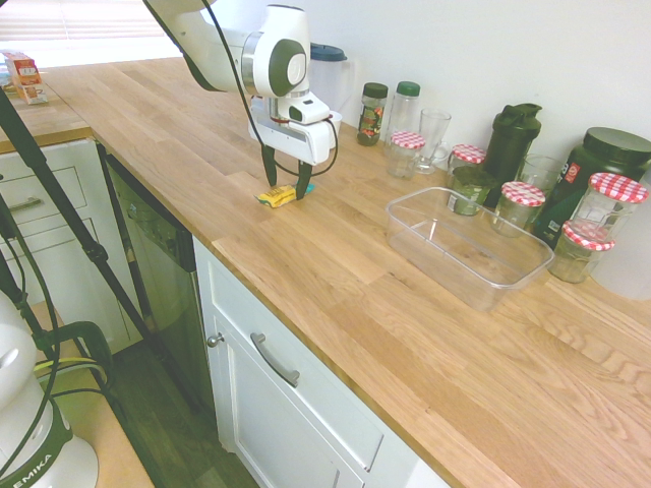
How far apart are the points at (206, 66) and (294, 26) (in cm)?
15.4
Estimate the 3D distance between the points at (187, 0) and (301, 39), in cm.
26.7
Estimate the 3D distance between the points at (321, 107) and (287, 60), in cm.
13.5
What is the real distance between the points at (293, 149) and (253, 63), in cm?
20.1
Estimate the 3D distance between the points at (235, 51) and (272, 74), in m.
0.067
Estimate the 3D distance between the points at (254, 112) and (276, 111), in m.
0.097
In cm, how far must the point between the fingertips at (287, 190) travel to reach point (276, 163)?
6.4
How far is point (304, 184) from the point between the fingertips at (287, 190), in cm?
6.4
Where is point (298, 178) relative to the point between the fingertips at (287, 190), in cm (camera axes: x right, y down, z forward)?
2.8, -1.7, -6.0
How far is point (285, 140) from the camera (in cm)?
77.4
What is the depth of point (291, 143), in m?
0.766
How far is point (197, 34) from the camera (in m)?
0.575
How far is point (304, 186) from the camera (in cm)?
81.9
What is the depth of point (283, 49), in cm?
59.3
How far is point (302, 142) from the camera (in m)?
0.744
